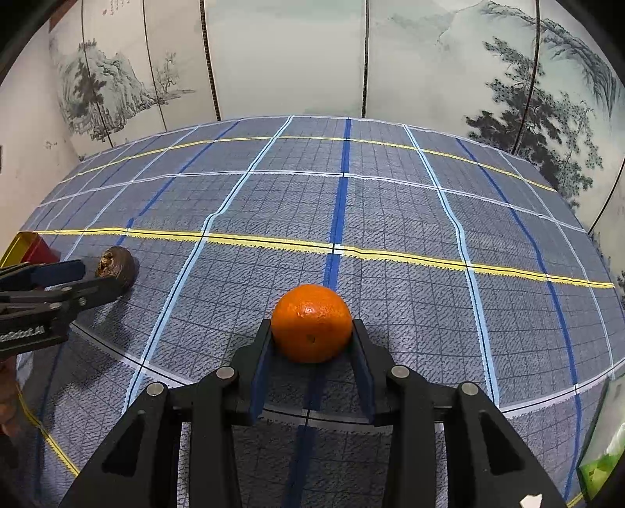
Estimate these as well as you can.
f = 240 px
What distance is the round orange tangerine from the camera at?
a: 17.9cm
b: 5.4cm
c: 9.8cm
c: 9.8cm
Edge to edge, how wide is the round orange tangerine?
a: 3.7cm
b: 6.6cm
a: 3.7cm
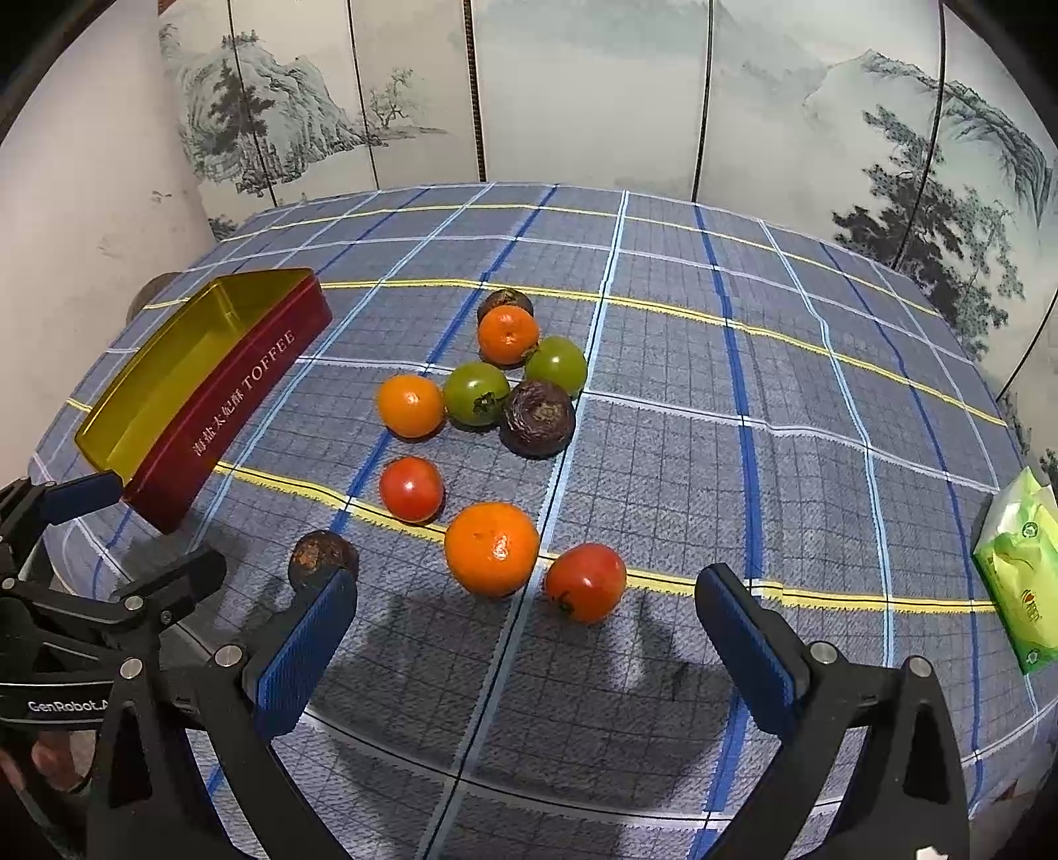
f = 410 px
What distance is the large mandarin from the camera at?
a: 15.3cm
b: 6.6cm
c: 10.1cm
a: 15.3cm
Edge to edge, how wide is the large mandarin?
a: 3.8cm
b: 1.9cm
a: 3.8cm
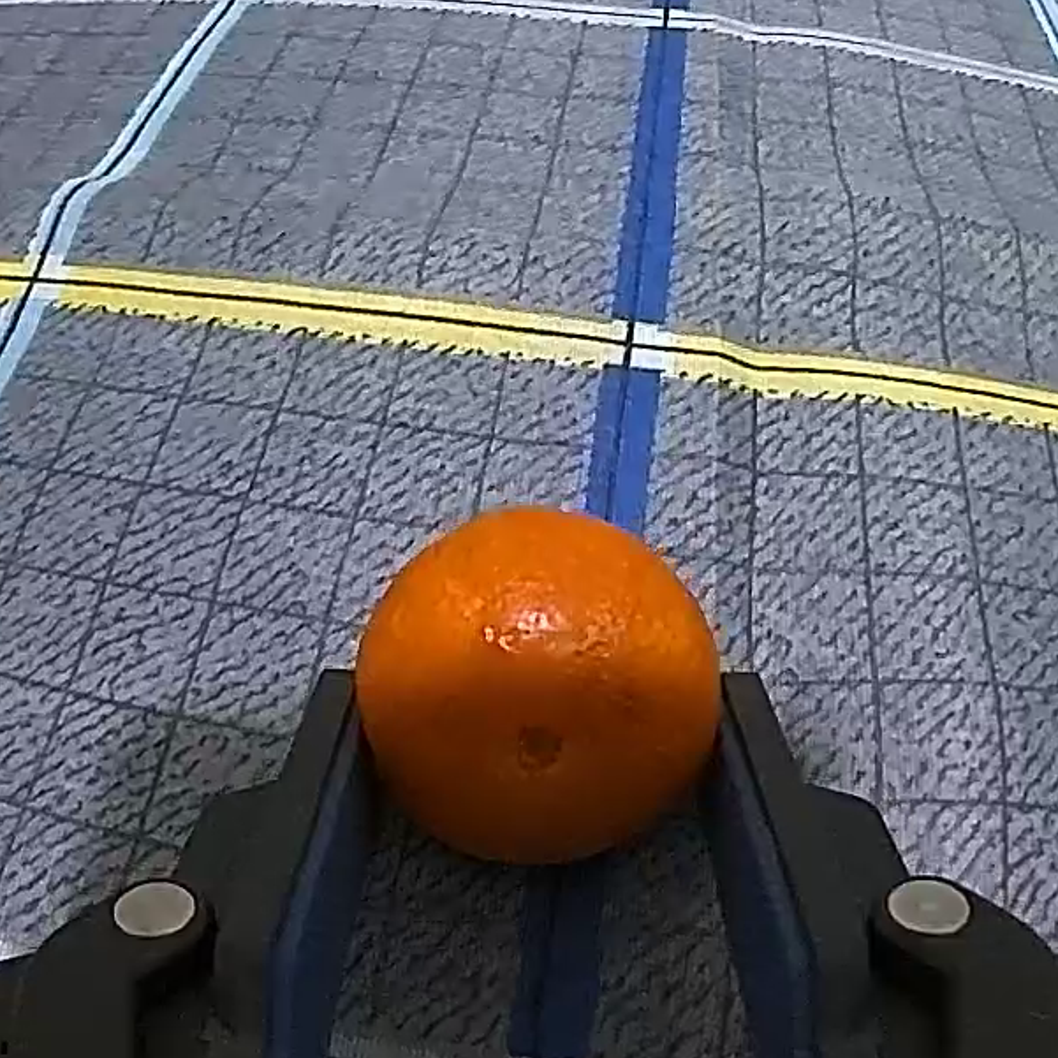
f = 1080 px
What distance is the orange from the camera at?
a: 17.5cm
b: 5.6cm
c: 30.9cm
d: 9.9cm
d: 9.9cm
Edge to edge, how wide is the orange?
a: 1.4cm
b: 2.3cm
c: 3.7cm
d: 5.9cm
c: 3.7cm
